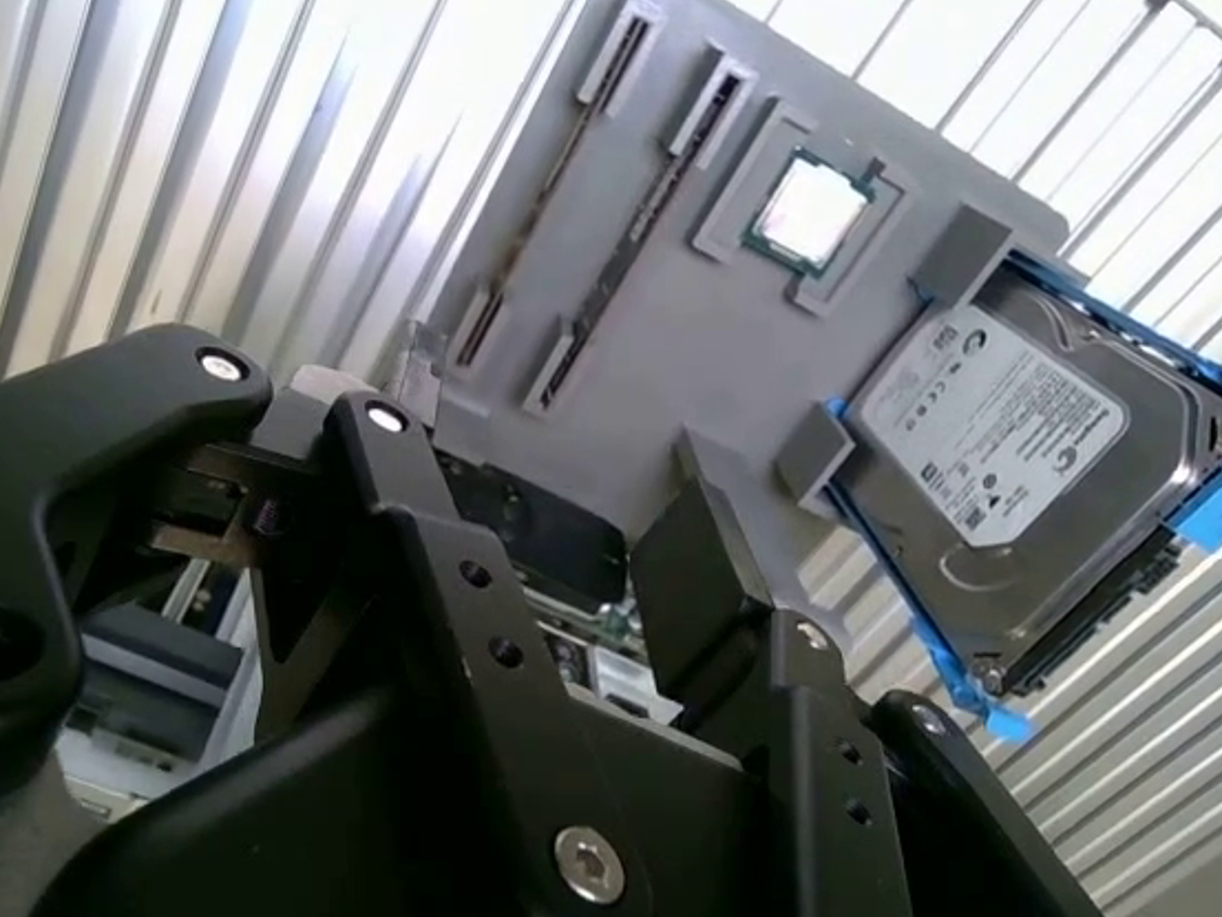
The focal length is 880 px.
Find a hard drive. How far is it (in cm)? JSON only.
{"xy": [1037, 447], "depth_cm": 26.7}
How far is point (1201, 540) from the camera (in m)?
0.223
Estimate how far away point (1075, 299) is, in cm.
28.0
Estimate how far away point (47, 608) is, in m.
0.061
